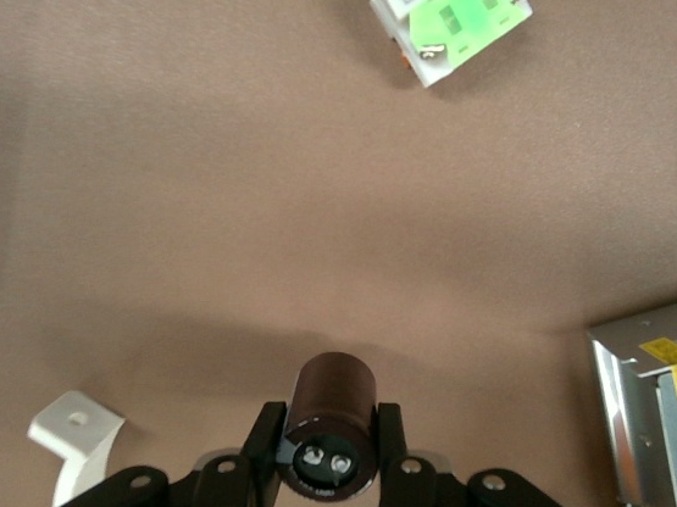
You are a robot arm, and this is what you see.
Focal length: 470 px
How much is the distance from the capacitor at (333, 422) to the point at (575, 349)?
Answer:
11.3 cm
The capacitor at (333, 422) is how far from the camera?
Answer:
13.2 cm
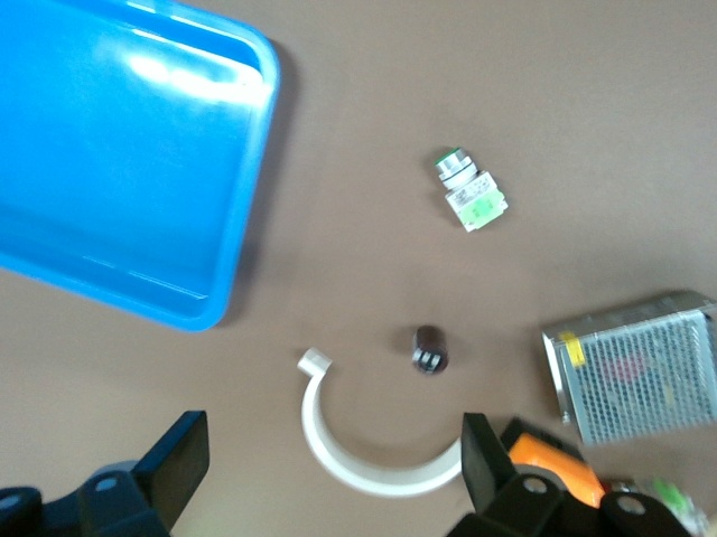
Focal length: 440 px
How much is the distance from the point at (431, 383) to the blue tray at (112, 169)?
Answer:
35.6 cm
The blue tray at (112, 169) is how far from the camera?
Answer:
39.4 cm
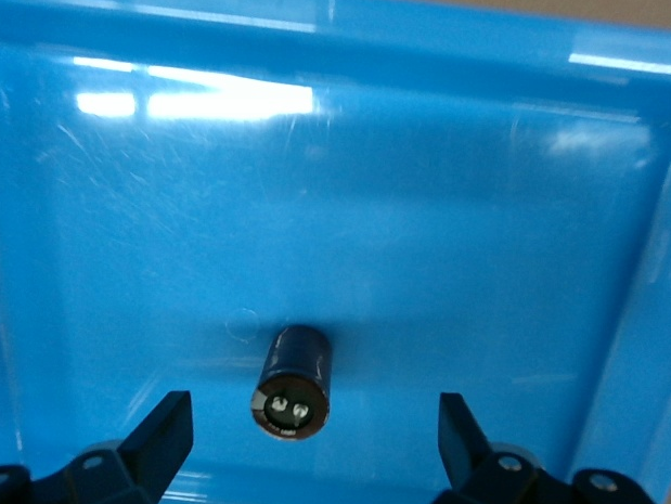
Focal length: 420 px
How much is the distance from the small black cylindrical capacitor at (292, 384) to the point at (593, 364)?
Answer:
14.4 cm
The small black cylindrical capacitor at (292, 384) is how far from the camera?
Answer:
15.5 cm
